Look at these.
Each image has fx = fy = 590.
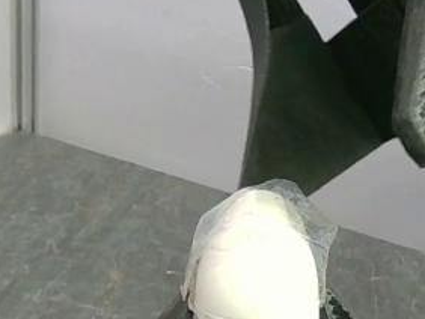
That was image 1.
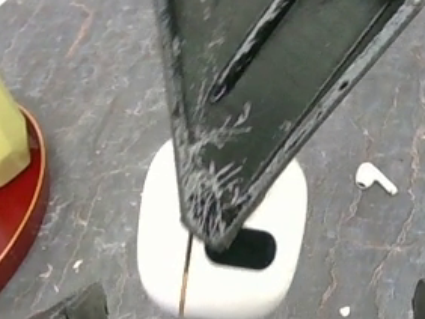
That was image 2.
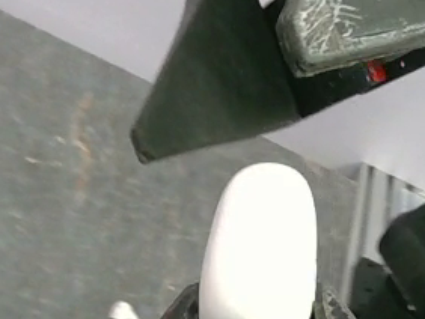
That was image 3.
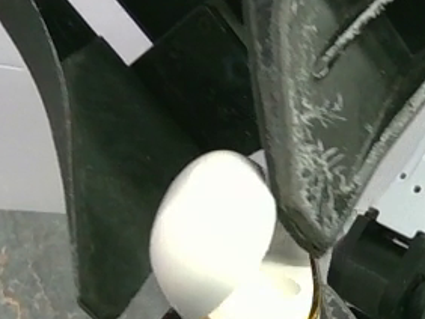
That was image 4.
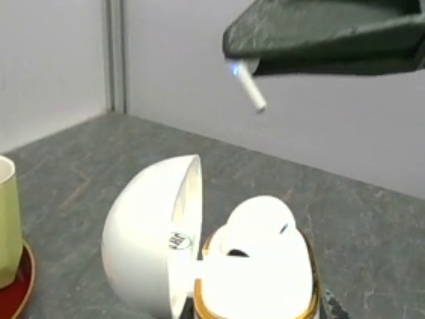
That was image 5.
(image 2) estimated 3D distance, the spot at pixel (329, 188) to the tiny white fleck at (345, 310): 102 mm
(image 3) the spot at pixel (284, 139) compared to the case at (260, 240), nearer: the case at (260, 240)
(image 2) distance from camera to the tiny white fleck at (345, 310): 358 mm
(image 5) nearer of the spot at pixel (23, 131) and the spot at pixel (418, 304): the spot at pixel (418, 304)
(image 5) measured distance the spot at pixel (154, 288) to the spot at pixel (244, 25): 165 mm
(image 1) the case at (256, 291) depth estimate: 104 mm
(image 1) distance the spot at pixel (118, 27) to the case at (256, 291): 818 mm
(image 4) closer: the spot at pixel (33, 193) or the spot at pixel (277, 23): the spot at pixel (277, 23)
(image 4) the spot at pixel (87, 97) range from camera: 191 mm
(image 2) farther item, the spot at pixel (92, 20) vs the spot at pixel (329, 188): the spot at pixel (92, 20)
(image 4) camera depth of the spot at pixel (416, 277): 425 mm
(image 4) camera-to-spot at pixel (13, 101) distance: 734 mm
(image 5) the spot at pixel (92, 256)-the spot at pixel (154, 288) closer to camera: the spot at pixel (154, 288)
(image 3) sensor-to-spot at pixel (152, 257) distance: 528 mm
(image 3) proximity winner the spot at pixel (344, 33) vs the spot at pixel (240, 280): the spot at pixel (240, 280)
